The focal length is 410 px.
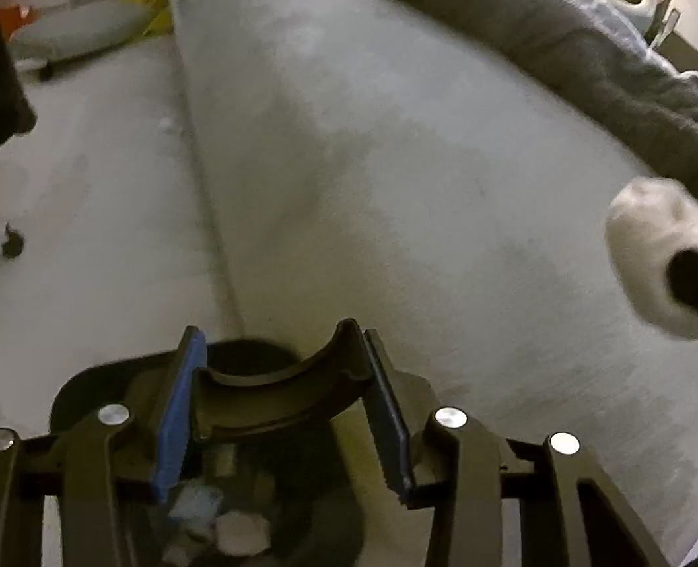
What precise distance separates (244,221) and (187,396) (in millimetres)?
366

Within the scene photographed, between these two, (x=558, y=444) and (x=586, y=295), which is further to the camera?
(x=586, y=295)

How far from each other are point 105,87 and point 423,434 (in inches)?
44.95

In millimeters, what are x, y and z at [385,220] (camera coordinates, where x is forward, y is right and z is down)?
(251, 23, -39)

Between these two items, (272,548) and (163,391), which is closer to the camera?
(163,391)

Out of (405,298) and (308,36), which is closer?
(405,298)

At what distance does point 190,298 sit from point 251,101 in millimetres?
351

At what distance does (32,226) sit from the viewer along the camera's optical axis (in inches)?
23.18

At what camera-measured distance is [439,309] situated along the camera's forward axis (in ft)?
0.728

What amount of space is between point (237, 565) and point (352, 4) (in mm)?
709

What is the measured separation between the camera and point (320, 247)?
0.286 m

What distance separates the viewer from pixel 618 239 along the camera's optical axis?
0.114 meters

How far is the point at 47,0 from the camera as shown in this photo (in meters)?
0.877

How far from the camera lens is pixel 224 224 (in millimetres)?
538

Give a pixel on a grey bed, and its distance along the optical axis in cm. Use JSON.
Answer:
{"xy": [403, 167], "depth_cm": 26.5}

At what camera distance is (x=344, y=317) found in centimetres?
26.7

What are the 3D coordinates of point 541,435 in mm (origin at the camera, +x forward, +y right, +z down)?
(183, 101, 79)

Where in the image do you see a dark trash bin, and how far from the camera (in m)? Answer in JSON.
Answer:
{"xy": [294, 502], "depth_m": 0.473}

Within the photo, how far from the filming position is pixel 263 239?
38.2cm
